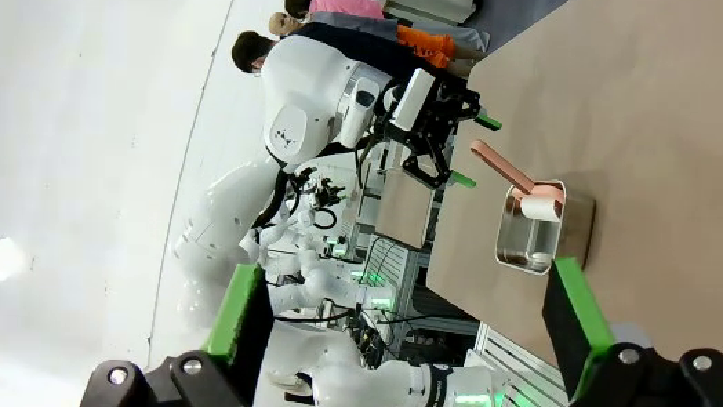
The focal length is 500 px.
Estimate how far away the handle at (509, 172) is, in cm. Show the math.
Physical size ≈ 10.6 cm
Edge pixels: (472, 142), (531, 190)
Size in the image = √((531 − 472)² + (190 − 142)²) = 76 px
Distance = focal length × physical size / size in the image = 500 × 10.6 / 76 = 69.7 cm
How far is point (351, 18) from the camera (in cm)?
318.0
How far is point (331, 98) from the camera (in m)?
0.675
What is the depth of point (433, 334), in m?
2.297
